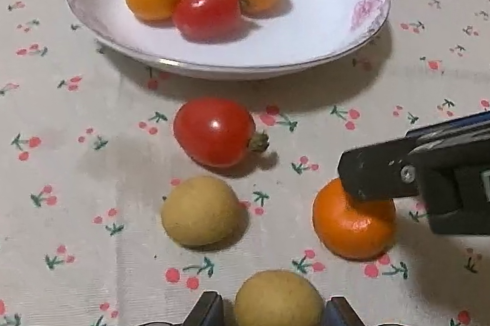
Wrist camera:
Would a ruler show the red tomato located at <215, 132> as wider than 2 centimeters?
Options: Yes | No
Yes
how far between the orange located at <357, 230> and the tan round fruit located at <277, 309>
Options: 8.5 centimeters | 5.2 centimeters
5.2 centimeters
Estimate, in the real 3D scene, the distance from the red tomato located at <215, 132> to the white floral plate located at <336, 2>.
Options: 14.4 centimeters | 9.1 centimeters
14.4 centimeters
